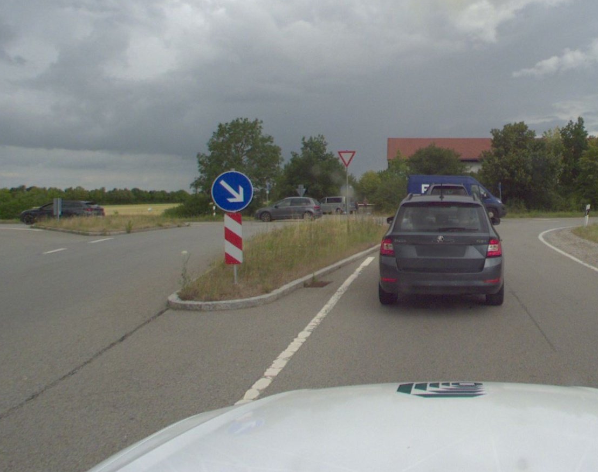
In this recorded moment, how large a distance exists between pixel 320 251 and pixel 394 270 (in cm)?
506

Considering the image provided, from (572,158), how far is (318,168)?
28245mm

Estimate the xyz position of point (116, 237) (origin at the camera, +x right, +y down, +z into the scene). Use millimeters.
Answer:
(-6035, -62, 20720)

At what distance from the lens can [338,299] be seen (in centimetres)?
740

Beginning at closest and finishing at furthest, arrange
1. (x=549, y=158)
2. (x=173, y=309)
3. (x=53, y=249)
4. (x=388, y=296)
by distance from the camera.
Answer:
(x=388, y=296)
(x=173, y=309)
(x=53, y=249)
(x=549, y=158)

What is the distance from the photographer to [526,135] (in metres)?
42.7

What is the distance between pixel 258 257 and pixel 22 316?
4.01 m

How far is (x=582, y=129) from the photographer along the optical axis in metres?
48.6

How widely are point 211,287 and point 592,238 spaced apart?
39.6ft

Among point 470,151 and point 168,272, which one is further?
point 470,151

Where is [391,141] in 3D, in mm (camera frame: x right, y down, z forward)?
(12916, -12780, 70662)

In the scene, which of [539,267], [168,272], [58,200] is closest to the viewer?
[539,267]

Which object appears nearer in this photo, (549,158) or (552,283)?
(552,283)

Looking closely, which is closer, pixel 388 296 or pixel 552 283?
pixel 388 296

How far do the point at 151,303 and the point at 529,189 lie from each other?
41.3m

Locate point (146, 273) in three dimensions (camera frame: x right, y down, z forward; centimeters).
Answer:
(-269, 65, 1111)

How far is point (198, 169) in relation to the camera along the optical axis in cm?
4859

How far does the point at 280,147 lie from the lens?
4861cm

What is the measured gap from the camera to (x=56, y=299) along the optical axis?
883cm

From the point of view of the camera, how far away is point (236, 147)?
47234 mm

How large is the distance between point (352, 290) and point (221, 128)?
40.8 m

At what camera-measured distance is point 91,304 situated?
8.30 m

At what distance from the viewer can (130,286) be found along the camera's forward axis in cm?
974
